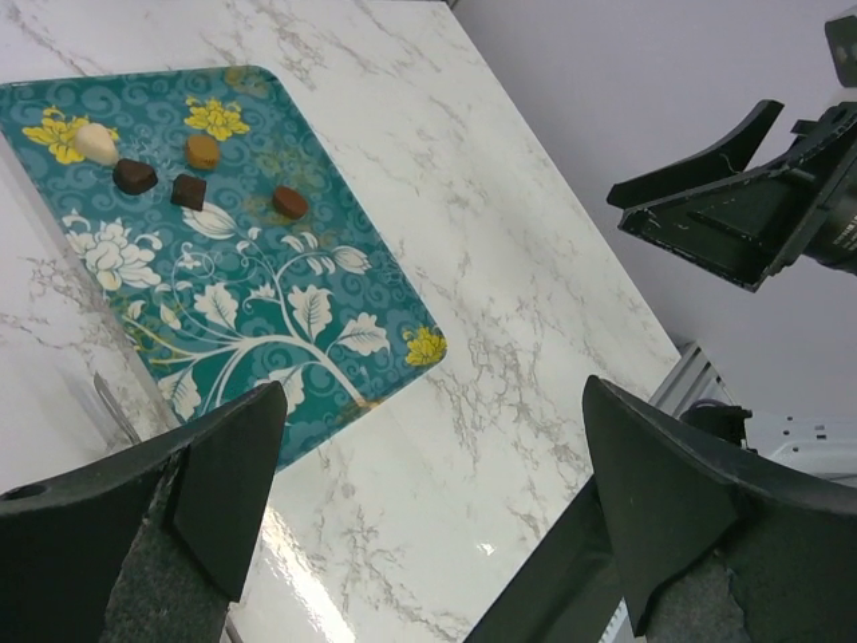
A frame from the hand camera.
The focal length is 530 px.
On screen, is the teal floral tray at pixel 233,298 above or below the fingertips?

above

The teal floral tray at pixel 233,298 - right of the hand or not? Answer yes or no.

no

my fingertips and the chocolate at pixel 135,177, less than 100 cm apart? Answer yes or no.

yes

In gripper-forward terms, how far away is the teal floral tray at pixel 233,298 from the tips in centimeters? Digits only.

23.1

